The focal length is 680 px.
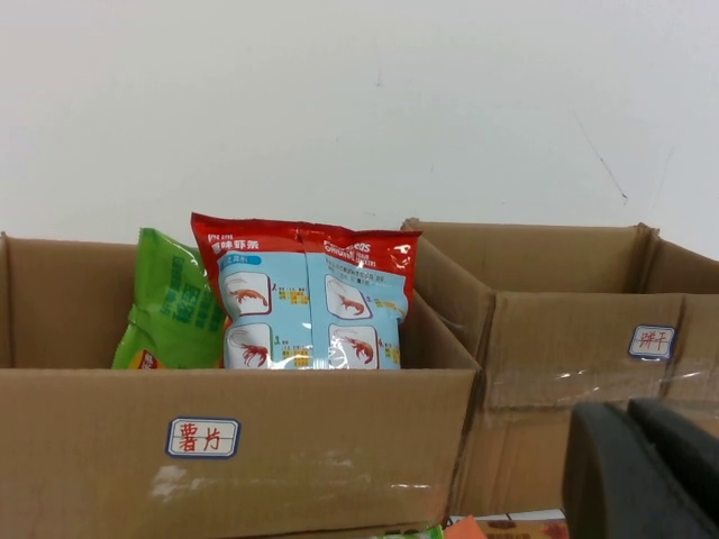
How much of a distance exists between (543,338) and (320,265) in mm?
160

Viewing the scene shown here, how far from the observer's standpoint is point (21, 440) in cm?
35.2

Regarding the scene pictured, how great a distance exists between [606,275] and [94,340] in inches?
19.04

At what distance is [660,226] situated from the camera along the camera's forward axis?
0.70 m

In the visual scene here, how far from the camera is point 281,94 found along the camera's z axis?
21.95 inches

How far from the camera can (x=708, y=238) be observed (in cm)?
72.6

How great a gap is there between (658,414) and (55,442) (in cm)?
33.0

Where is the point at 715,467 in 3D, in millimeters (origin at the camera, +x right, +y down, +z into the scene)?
(46, 24, 87)

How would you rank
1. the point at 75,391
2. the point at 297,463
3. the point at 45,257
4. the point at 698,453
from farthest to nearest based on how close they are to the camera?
1. the point at 45,257
2. the point at 297,463
3. the point at 75,391
4. the point at 698,453

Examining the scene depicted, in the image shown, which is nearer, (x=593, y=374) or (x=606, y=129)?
(x=593, y=374)

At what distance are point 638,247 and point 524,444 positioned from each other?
0.931ft

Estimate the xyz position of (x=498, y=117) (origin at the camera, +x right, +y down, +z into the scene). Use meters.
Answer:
(0.129, -0.145, 0.612)

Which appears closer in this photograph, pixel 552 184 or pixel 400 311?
pixel 400 311

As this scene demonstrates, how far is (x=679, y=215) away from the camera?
0.70 metres

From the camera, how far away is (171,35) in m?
0.52

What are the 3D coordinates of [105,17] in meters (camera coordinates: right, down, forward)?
(-0.185, -0.194, 0.507)

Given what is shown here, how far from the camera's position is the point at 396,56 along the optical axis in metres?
0.57

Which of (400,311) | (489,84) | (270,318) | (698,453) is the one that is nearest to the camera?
(698,453)

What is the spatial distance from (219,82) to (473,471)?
359 millimetres

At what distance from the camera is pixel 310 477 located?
1.335ft

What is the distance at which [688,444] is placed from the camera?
0.09 meters

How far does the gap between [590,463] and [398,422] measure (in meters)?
0.32

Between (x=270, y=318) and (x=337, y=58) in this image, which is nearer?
(x=270, y=318)
